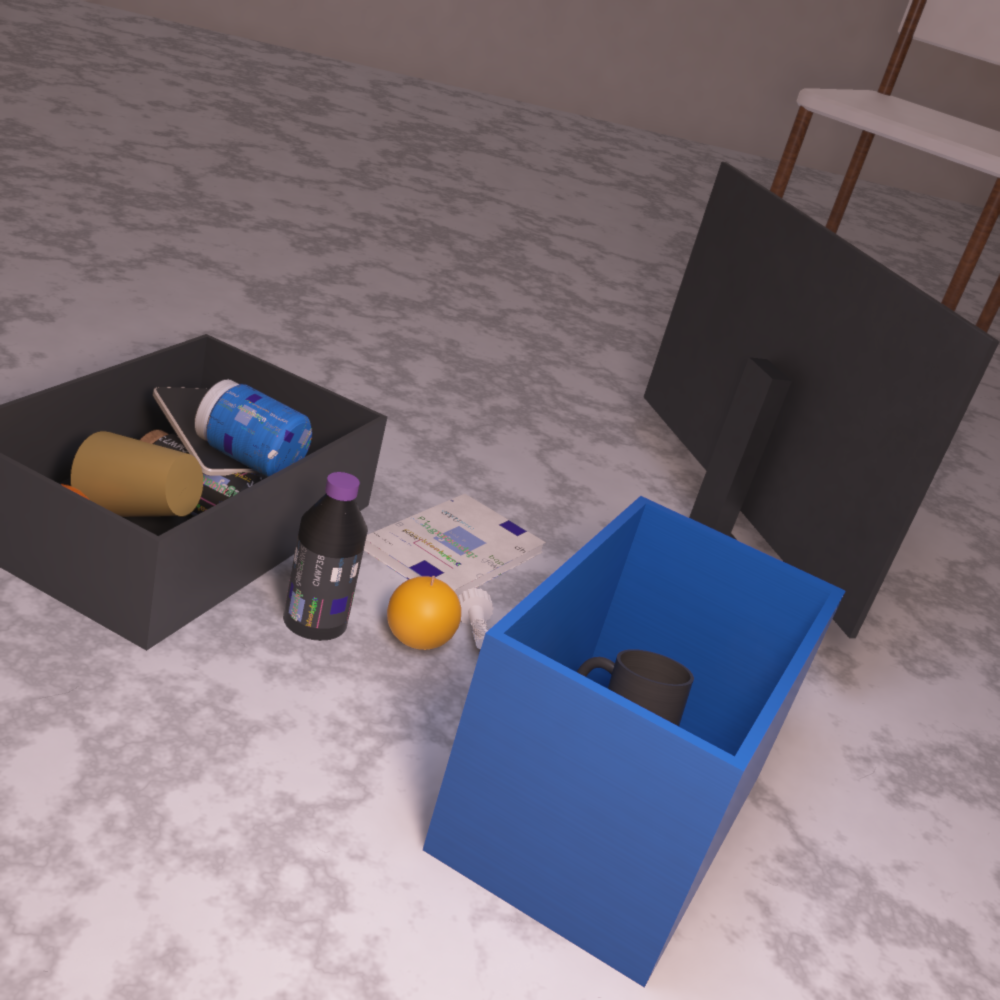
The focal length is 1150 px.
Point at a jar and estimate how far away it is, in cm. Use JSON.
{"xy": [252, 427], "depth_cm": 116.8}
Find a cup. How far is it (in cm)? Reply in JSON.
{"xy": [136, 476], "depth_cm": 113.7}
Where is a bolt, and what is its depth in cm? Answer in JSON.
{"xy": [476, 612], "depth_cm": 117.9}
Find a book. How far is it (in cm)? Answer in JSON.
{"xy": [454, 544], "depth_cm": 130.5}
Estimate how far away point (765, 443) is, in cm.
128.9
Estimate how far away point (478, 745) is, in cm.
85.4
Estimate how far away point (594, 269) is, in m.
2.415
